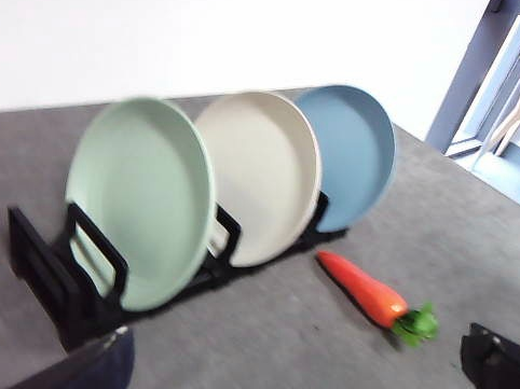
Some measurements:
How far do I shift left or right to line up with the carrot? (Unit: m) About 0.089 meters right, I think.
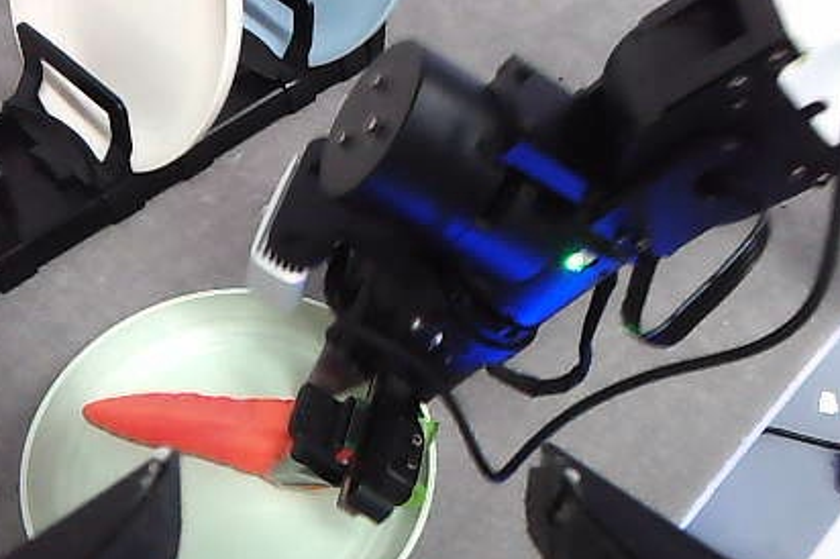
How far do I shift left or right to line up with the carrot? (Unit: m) About 0.059 meters left, I think.
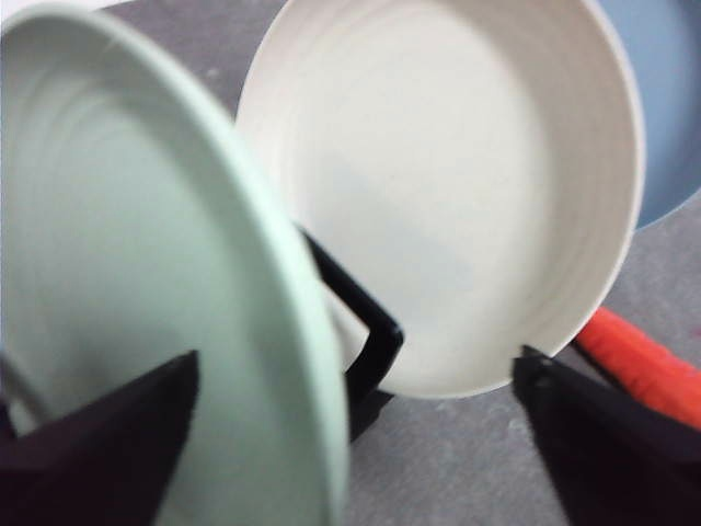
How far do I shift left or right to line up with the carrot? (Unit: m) About 0.170 meters right, I think.
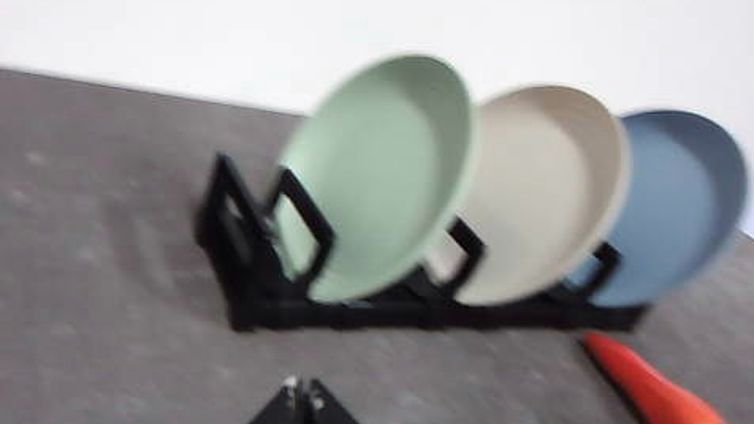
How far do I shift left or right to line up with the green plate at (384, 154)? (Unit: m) About 0.063 meters right, I think.
